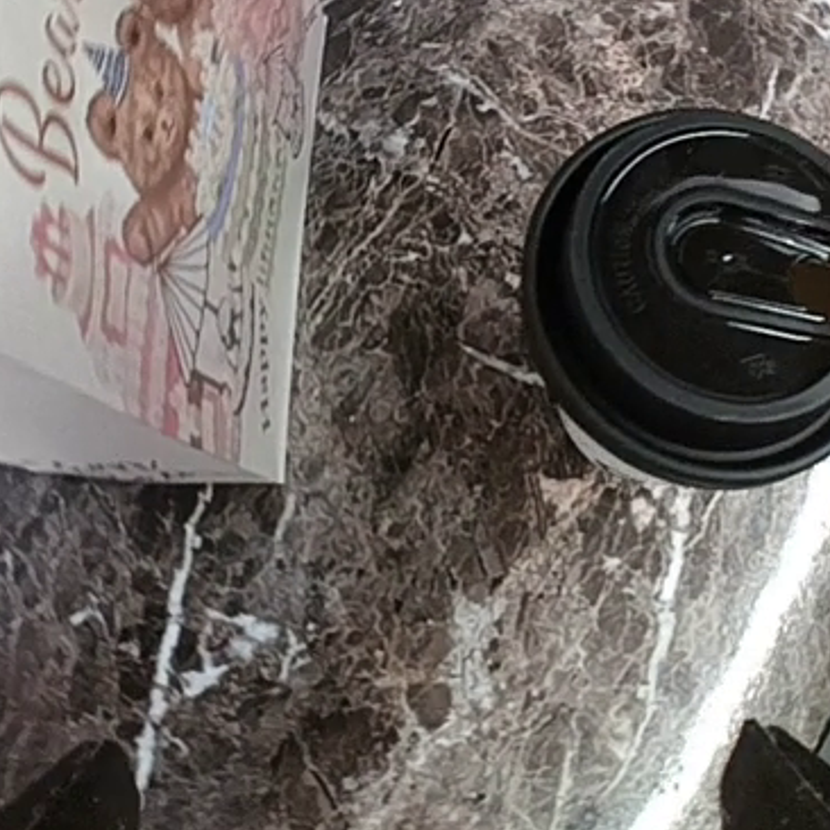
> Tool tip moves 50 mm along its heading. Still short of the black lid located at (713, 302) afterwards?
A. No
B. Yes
B. Yes
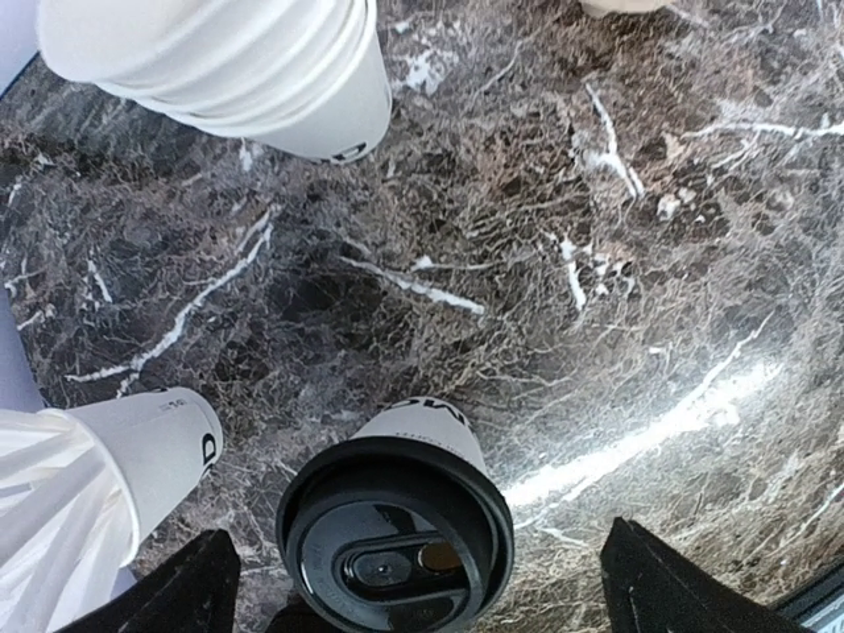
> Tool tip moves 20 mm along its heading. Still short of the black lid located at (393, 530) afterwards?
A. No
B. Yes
B. Yes
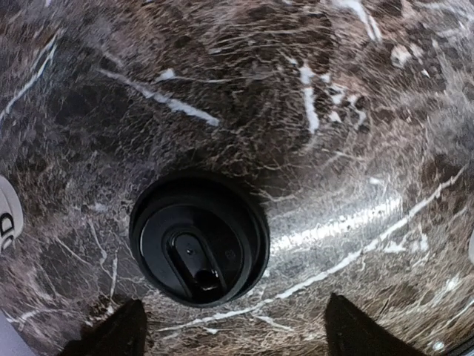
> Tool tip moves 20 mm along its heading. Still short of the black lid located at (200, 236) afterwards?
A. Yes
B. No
A. Yes
